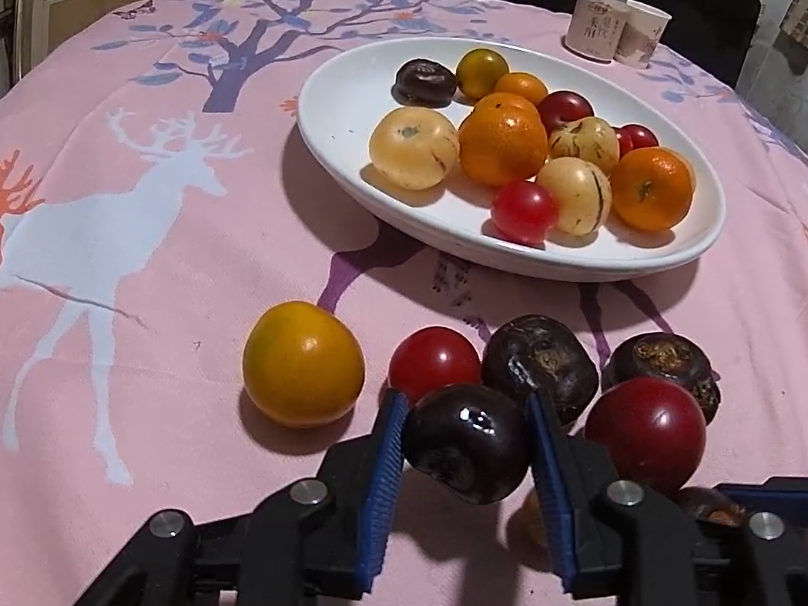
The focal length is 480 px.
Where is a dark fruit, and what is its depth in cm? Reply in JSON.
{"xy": [464, 434], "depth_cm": 10.3}
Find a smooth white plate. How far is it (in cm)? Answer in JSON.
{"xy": [345, 98], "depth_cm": 26.9}
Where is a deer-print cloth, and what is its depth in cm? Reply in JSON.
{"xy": [62, 362], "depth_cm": 12.7}
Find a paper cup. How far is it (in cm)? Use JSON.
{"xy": [645, 21], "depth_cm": 49.9}
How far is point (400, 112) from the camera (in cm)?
21.7
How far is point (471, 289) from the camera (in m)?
0.202
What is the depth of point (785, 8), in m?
1.247
